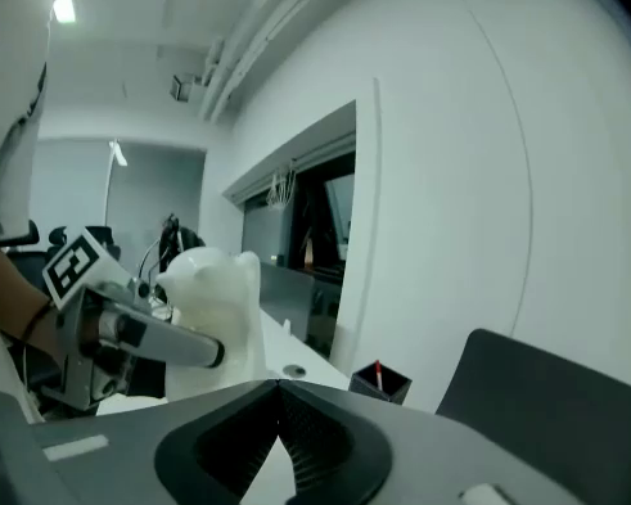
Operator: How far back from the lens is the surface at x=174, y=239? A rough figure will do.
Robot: about 72 centimeters
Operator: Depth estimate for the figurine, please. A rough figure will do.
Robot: about 14 centimeters
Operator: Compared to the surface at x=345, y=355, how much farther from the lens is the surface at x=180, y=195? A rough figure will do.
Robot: about 145 centimeters
